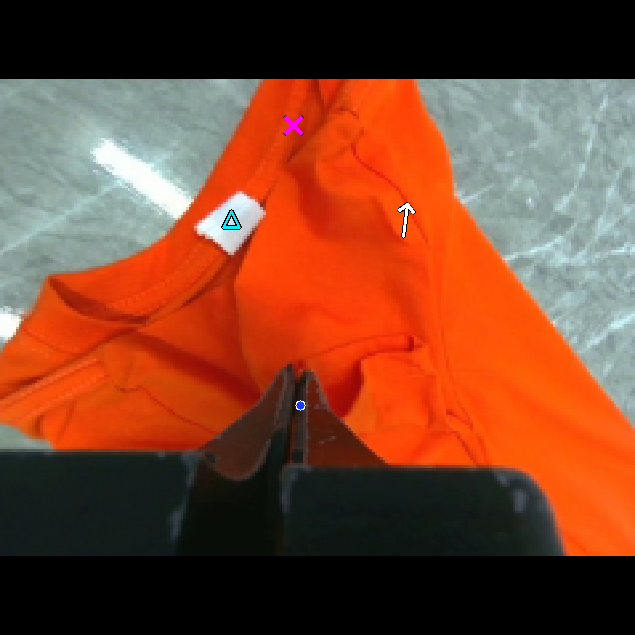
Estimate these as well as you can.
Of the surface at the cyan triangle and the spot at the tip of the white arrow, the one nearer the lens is the surface at the cyan triangle.
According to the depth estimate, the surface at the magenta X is 22 cm from the camera.
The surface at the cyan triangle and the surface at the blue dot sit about 11 cm from each other.
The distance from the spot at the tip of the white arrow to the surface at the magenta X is 7 cm.
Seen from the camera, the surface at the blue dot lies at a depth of 11 cm.
